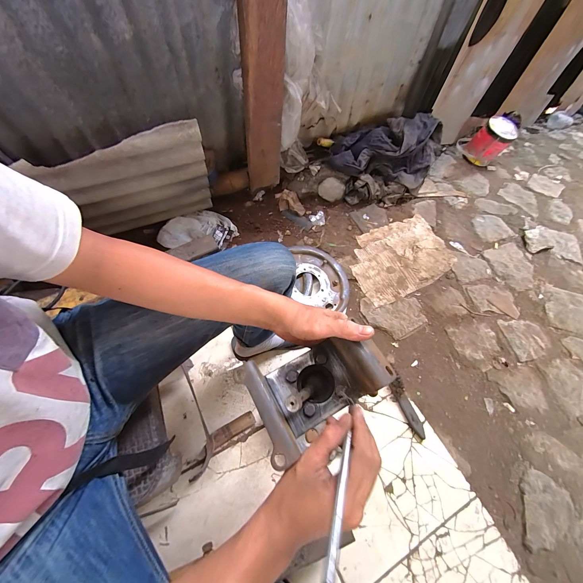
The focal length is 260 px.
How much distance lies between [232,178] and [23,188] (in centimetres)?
86.8

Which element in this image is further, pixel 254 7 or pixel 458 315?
pixel 458 315

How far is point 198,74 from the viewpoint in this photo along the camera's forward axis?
736 mm

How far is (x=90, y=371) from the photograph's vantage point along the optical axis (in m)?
0.354

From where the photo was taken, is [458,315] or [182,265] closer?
[182,265]

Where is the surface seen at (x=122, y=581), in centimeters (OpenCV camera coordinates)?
(-17.8, 30.6, 27.3)

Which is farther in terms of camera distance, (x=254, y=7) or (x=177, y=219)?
(x=177, y=219)

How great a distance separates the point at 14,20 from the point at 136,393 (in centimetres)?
78.3

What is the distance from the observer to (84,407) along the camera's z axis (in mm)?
310

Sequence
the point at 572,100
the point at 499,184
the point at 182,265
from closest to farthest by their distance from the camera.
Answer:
the point at 182,265
the point at 499,184
the point at 572,100

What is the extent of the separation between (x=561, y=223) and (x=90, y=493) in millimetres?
1804

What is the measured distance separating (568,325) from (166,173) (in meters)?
1.418

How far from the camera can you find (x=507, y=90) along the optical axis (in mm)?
1311

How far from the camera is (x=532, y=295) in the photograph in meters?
0.975

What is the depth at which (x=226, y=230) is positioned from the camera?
101.0 cm

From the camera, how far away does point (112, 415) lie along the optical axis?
1.209 ft

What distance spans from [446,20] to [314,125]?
0.562 meters

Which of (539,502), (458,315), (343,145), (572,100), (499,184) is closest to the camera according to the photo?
(539,502)

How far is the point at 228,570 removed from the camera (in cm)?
21.8

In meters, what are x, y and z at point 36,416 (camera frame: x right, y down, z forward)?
(-0.238, 0.116, 0.241)

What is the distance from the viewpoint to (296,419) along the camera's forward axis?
0.313 meters

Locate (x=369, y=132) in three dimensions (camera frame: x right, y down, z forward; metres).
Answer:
(0.307, -0.622, 1.011)

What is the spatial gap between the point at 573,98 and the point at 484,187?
44.09 inches
